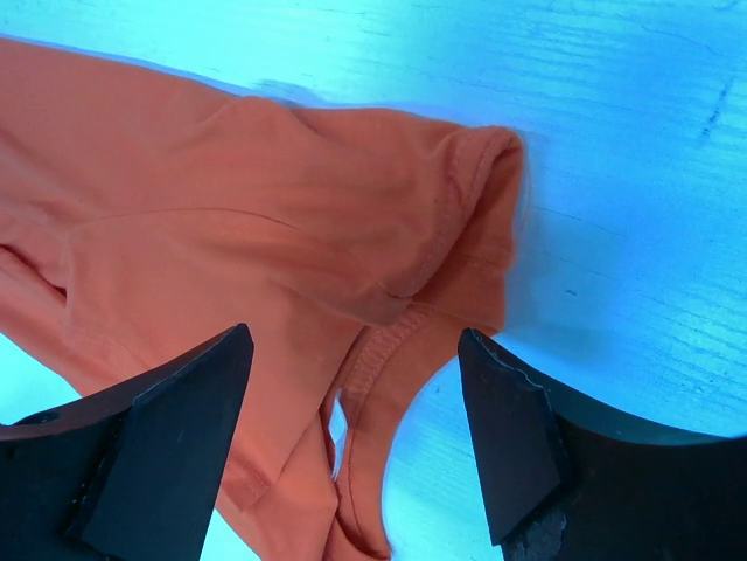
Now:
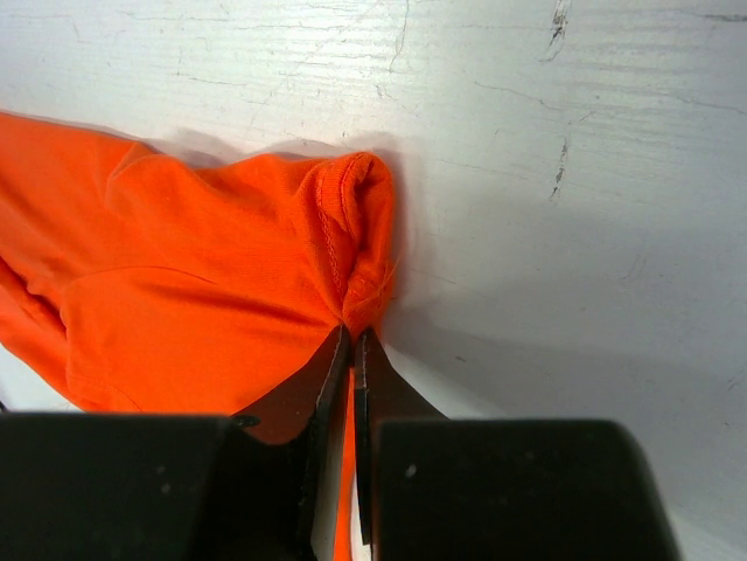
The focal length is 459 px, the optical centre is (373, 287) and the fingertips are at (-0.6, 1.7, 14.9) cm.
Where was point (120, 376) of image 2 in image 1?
[126, 330]
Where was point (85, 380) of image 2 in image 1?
[83, 333]
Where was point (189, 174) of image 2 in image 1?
[290, 119]
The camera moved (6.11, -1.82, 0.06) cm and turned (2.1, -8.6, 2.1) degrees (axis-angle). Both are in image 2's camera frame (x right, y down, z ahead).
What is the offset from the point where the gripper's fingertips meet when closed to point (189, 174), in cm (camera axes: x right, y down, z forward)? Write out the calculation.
Match in image 1: (290, 119)
Lens distortion: small
Without the rotation = (290, 119) rotated by (-2.1, 8.6, -2.1) degrees = (355, 142)
Shift in x = 355 - 189 = 166 px
Pixels from centre = 355 - 373 = -18 px
Depth = (focal length * move right - pixels from centre * move ahead) / shift = (459 * 6.11 - (-18) * 0.06) / 166 = (2804.49 - (-1.08)) / 166 = 2805.57 / 166 = 16.9 cm
Right of the camera = (x - centre x) * depth / focal length = (189 - 373) * 16.9 / 459 = -6.8 cm
Down from the camera = (y - centre y) * depth / focal length = (174 - 287) * 16.9 / 459 = -4.2 cm
From the fingertips = (right, down, depth) - fingertips = (-6.8, -4.2, 16.9) - (-0.6, 1.7, 14.9) = (-6.2, -5.9, 2.0) cm
Is that point where the fingertips would close? no
